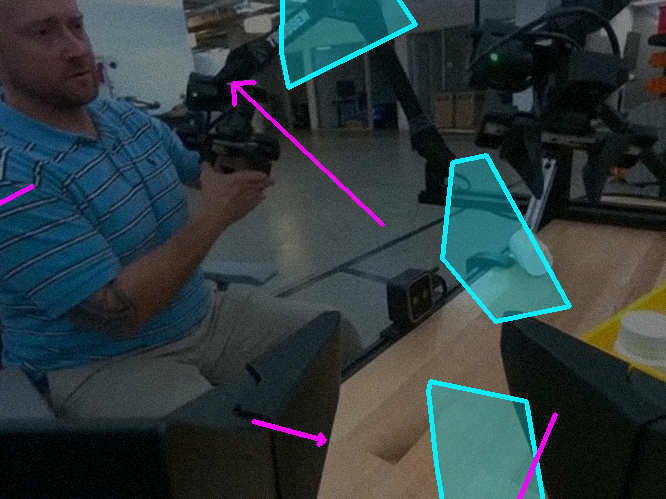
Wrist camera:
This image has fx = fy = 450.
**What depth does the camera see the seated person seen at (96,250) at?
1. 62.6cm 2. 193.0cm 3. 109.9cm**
1.

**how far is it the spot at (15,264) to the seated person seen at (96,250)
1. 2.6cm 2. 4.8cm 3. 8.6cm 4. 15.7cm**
3.

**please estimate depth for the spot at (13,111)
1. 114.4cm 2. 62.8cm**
2.

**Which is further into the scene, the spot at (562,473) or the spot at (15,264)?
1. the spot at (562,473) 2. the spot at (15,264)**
2.

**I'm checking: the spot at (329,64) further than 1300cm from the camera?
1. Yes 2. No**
2.

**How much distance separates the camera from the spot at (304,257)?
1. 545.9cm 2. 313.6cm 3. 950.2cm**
2.

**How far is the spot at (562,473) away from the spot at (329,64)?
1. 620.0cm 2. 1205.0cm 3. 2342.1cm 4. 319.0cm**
1.

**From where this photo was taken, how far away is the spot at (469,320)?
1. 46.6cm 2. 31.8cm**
1.

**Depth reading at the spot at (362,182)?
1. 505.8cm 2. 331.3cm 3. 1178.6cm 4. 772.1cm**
1.

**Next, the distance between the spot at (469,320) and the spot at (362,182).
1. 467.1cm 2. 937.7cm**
1.

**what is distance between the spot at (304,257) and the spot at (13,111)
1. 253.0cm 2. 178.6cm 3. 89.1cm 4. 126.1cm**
1.

